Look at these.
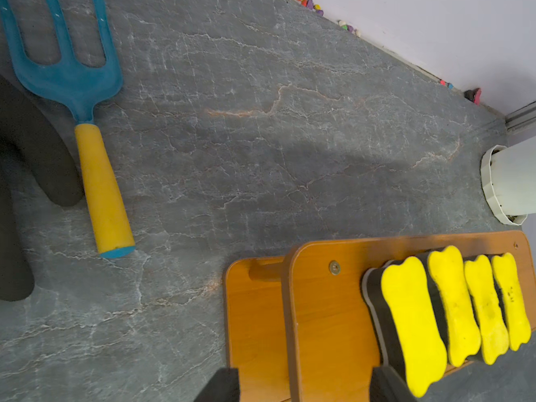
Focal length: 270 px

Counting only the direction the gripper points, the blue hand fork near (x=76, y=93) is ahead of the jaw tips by 18.3 cm.
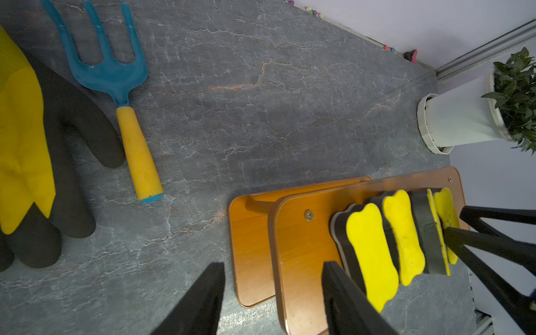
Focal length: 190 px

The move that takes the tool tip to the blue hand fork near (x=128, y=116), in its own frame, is 15.6 cm left, 4.0 cm up and 14.5 cm forward.
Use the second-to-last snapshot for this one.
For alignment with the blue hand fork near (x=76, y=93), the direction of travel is left.
